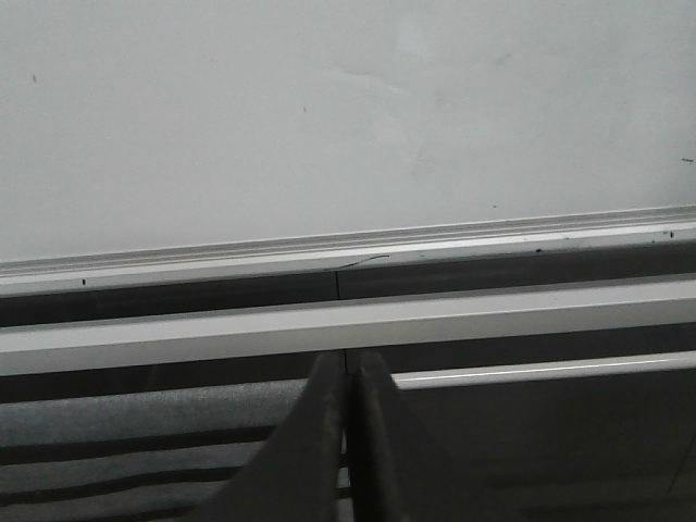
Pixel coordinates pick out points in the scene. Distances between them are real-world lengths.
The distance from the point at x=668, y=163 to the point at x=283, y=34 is 7 inches.
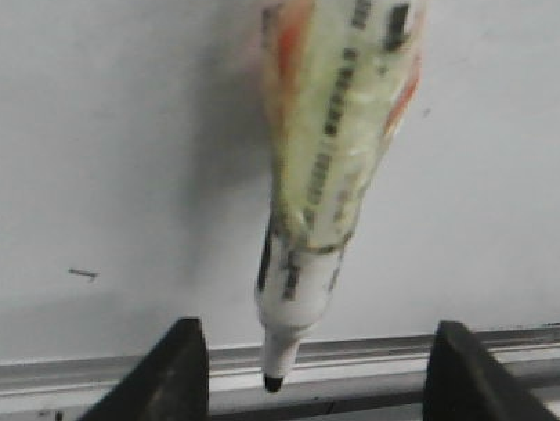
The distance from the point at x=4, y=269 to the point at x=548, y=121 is 5 inches.
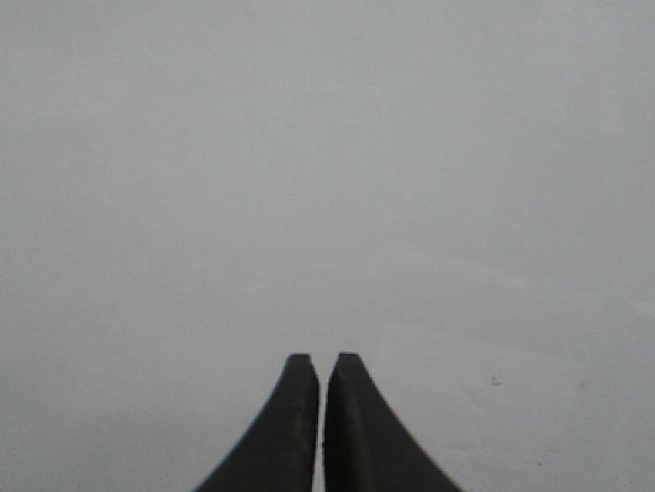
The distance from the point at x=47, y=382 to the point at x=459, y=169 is 7 inches.
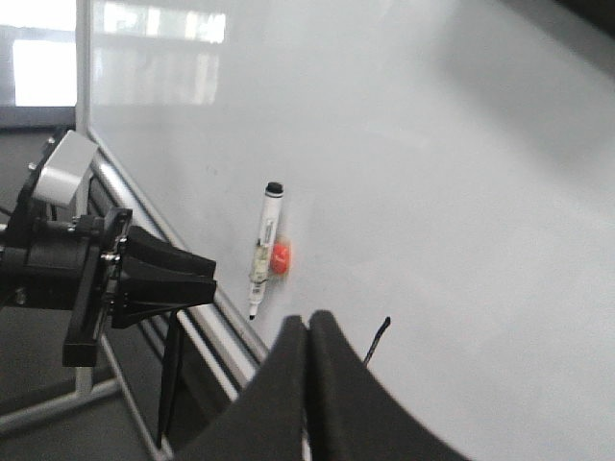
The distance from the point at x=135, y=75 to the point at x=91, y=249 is 15 inches.
